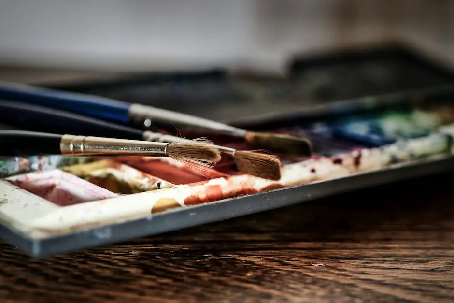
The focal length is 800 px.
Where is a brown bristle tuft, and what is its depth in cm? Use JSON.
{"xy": [279, 143], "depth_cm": 22.2}
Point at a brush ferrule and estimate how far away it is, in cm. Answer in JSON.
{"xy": [182, 120], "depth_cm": 23.9}
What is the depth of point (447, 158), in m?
0.244
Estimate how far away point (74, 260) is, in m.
0.194
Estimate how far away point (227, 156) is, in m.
0.211
